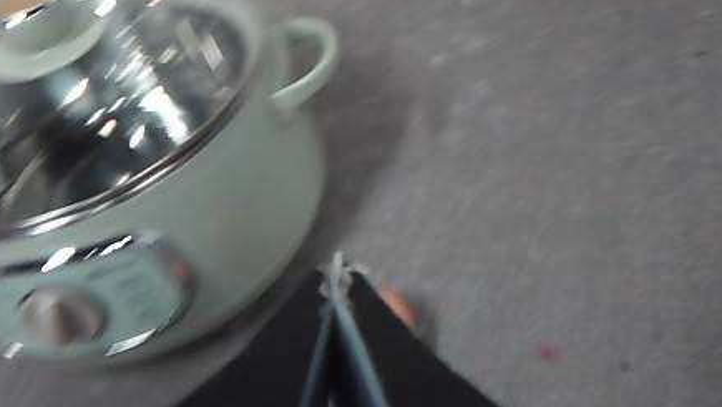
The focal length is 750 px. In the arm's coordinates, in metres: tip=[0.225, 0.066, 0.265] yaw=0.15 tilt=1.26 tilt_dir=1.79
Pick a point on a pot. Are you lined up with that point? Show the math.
Pot: pixel (131, 226)
Spot straight below the gripper: below the image
Error right in the image ≈ -0.131 m
Error up in the image ≈ 0.163 m
Image right, in the arm's axes = (cos(yaw), sin(yaw)) = (cos(0.15), sin(0.15)) = (0.989, 0.149)
Image up, in the arm's axes = (-sin(yaw), cos(yaw)) = (-0.149, 0.989)
Move = error right × image right + error up × image up = -0.131 × (0.989, 0.149) + 0.163 × (-0.149, 0.989) = (-0.154, 0.142) m
Target = tip + move = (0.225, 0.066) + (-0.154, 0.142) = (0.071, 0.208) m
Length of the move = √((-0.154)² + 0.142²) = 0.209 m
Lined up (within 0.02 m)? 0.209 ≥ 0.02, so no
